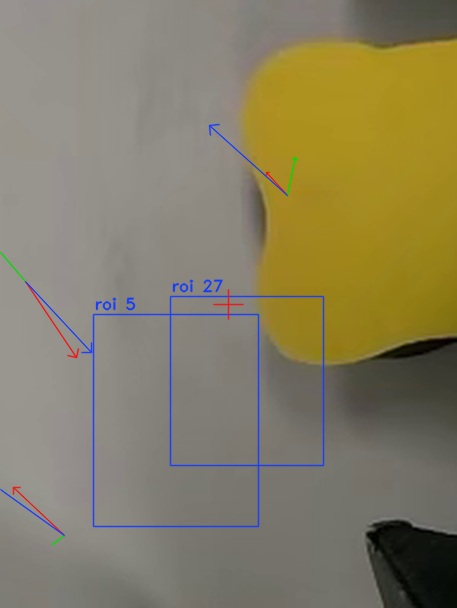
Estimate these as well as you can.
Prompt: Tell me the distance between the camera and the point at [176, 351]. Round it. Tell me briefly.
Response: Roughly 12 centimeters.

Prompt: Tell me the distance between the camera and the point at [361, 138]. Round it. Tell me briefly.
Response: About 10 centimeters.

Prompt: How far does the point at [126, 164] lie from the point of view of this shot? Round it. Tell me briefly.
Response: Roughly 12 centimeters from the viewpoint.

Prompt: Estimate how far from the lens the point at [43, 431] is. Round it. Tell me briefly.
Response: Maybe 12 centimeters.

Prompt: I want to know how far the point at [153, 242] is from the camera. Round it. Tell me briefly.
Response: Around 12 centimeters.

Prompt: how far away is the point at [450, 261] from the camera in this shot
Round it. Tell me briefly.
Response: I'd say 10 centimeters.

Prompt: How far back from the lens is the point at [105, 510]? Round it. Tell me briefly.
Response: About 12 centimeters.

